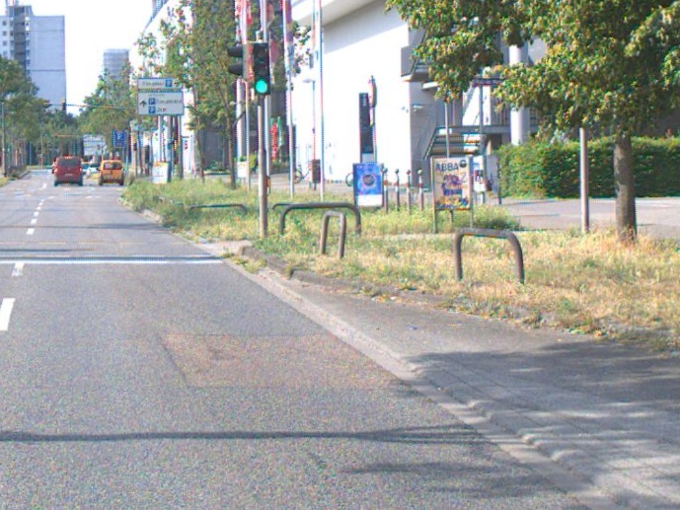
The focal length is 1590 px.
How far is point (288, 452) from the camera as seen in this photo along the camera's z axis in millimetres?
8414

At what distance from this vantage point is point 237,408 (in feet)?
32.0

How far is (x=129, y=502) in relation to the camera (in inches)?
284

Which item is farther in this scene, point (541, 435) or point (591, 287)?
point (591, 287)

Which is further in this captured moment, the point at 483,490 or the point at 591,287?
the point at 591,287

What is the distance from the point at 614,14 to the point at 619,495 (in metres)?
7.72

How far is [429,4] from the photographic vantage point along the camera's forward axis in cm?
2037

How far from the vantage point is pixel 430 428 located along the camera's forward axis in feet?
30.2

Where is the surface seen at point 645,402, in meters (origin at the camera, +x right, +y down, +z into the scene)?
(1.80, 0.83, 9.81)

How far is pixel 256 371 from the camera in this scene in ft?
37.5

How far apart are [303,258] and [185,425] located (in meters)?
10.7

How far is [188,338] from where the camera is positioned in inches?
518

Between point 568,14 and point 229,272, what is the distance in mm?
7150

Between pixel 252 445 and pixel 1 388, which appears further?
pixel 1 388

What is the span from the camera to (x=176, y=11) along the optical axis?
6027cm

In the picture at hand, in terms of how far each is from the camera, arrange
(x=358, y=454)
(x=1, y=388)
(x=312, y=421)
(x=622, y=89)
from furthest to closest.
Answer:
(x=622, y=89), (x=1, y=388), (x=312, y=421), (x=358, y=454)

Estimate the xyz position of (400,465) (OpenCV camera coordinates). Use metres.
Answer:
(0.30, 1.00, 8.14)

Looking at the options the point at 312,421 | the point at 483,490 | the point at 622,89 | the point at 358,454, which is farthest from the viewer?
the point at 622,89

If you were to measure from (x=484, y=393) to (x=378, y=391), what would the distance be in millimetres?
690

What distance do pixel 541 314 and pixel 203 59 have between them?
4702 centimetres

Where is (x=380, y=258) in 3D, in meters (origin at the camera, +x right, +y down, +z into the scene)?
(0.47, 0.04, 18.95)

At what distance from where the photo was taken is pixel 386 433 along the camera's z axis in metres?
8.97

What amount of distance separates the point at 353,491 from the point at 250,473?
68cm
